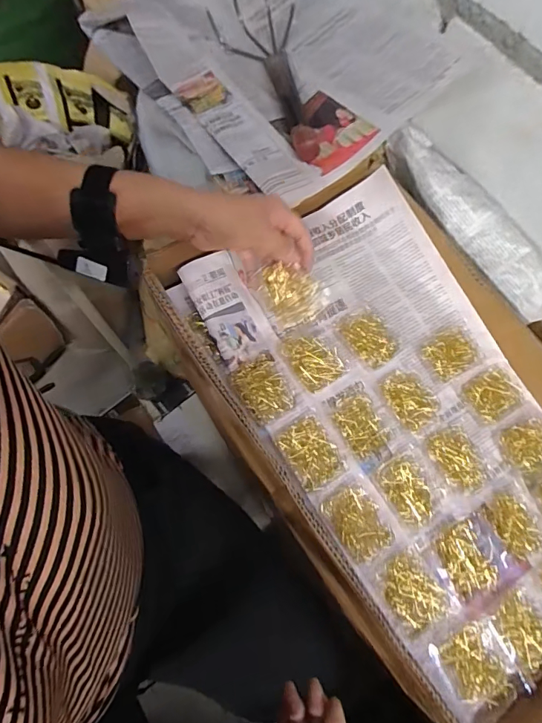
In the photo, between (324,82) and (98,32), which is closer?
(324,82)

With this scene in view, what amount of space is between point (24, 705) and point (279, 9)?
818 mm

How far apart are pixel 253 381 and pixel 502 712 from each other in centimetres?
38.0

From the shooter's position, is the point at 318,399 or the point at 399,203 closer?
the point at 318,399

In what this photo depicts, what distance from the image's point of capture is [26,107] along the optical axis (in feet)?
2.33

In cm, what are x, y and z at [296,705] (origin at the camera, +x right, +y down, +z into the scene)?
(2.0, 26.3, 32.7)

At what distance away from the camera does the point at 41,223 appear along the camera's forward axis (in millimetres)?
366

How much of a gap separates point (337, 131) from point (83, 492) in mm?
473

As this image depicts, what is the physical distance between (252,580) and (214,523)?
0.09 meters

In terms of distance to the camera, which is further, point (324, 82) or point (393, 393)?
point (324, 82)

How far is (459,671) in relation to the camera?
0.40 m

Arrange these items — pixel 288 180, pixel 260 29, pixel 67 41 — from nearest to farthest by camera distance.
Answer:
pixel 288 180
pixel 260 29
pixel 67 41

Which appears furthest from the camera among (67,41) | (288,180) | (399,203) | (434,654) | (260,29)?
(67,41)

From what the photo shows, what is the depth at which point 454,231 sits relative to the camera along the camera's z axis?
0.57 metres

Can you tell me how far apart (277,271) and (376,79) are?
29.4cm

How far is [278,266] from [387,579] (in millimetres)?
327

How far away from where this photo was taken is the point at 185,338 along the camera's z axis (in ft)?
1.46

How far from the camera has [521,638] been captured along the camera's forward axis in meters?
0.41

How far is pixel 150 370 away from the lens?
1.11 m

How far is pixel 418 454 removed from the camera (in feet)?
1.54

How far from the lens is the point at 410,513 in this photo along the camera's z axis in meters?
0.44

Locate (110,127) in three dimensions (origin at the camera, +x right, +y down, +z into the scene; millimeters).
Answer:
(-279, -407, 743)

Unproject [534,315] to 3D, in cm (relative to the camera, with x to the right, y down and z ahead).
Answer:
(34.7, -6.0, 56.4)
